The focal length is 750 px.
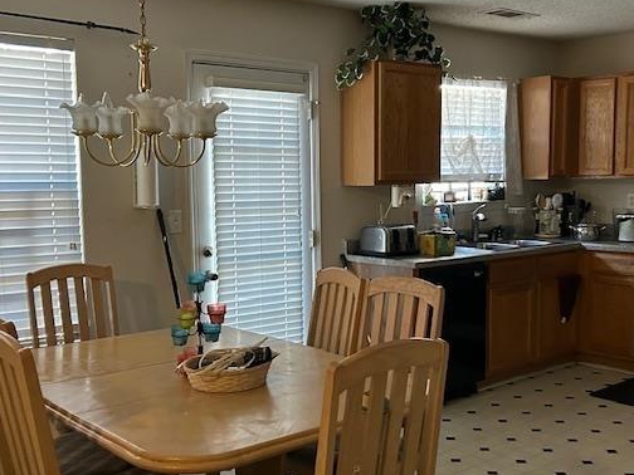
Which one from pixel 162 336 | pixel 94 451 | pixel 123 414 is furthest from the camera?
pixel 162 336

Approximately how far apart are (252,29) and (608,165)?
2.90 m

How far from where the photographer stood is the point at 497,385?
16.4 ft

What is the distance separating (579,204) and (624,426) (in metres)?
2.32

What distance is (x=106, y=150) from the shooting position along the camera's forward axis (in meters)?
3.85

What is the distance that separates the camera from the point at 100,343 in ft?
10.0

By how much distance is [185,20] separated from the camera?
13.4ft

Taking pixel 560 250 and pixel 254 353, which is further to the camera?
pixel 560 250

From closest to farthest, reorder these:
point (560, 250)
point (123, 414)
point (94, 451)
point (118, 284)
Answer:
point (123, 414) < point (94, 451) < point (118, 284) < point (560, 250)

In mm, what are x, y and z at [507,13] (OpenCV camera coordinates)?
(1253, -1475, 4932)

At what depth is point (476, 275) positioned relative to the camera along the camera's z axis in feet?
15.4

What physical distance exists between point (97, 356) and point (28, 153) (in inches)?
49.0

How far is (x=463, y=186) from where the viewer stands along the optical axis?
18.5 feet

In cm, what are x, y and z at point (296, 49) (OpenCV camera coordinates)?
(-12, -113, 454)

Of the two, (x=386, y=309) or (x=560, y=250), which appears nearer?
(x=386, y=309)

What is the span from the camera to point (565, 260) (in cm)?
531

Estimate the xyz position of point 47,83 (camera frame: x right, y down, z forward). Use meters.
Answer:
(-1.29, -0.74, 3.63)

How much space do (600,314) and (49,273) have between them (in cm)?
382

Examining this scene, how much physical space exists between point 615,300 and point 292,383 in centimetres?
354

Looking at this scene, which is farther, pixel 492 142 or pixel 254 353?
pixel 492 142

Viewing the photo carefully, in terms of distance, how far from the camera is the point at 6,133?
3522 millimetres

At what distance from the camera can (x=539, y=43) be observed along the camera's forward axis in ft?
19.7

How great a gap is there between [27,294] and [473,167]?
342 cm
